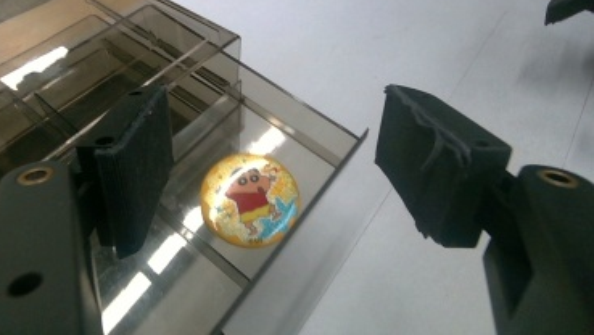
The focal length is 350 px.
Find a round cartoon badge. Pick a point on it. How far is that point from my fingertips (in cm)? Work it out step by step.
Where the fingertips would meet: at (268, 126), depth ≈ 10.8 cm
Round cartoon badge: at (248, 189), depth ≈ 15.4 cm
Ahead = object depth - fingertip depth = 15.4 - 10.8 = 4.6 cm
Right of the fingertips ≈ -0.7 cm
Down from the fingertips ≈ 2.5 cm
Straight-line distance = √(ahead² + right² + down²) = √(4.6² + (-0.7)² + 2.5²) = 5.3 cm
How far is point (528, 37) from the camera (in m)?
0.354
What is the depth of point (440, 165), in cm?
8.5
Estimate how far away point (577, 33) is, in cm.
36.2
